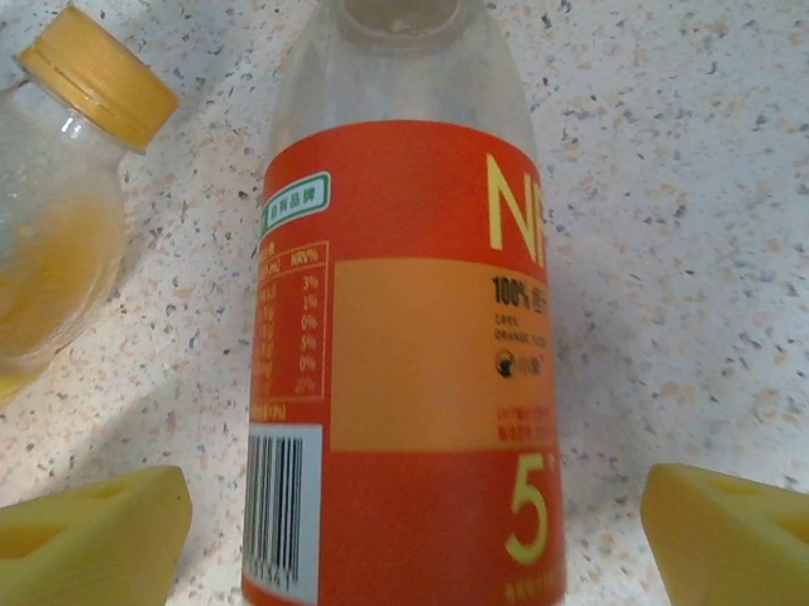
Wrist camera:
Query: Which way do you tap the orange-labelled bottle @ (405, 355), left or right in this view, to close the gap between it and the yellow-capped juice bottle @ (57, 166)?
Result: left
Query: Sweeping the orange-labelled bottle @ (405, 355) farther from the yellow-capped juice bottle @ (57, 166): fingers go on which side of the orange-labelled bottle @ (405, 355), right or left, in the camera view?
Result: left
